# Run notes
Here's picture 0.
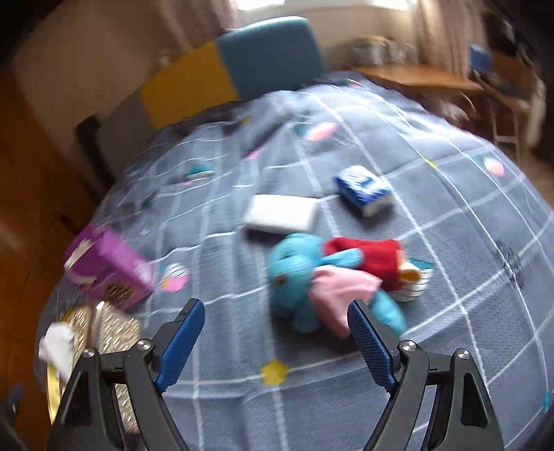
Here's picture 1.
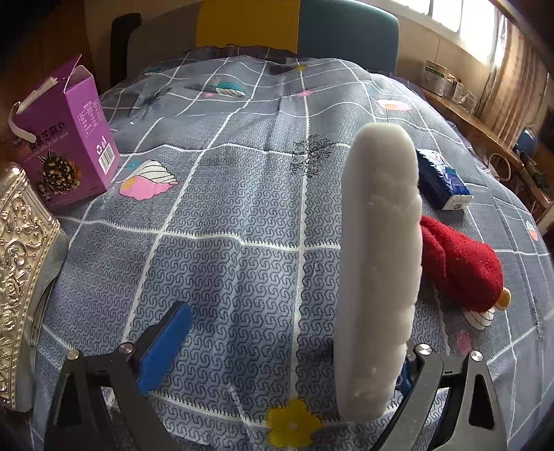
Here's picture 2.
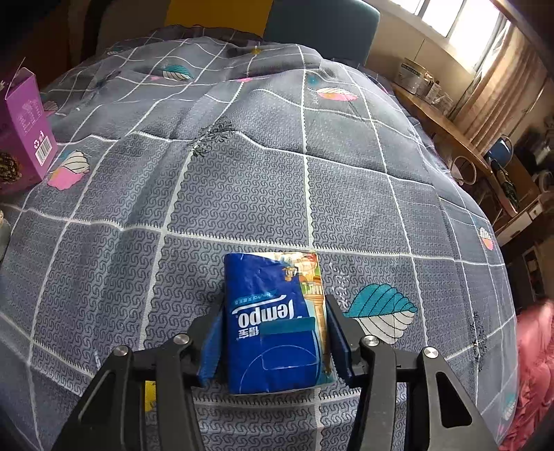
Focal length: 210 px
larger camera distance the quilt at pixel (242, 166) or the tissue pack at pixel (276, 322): quilt
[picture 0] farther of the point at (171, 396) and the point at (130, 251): point at (130, 251)
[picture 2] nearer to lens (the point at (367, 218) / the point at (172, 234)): point at (172, 234)
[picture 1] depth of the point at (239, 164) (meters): 0.179
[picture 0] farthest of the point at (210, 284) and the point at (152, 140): point at (152, 140)
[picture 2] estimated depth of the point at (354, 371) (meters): 0.066
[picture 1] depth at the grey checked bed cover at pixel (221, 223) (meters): 0.145
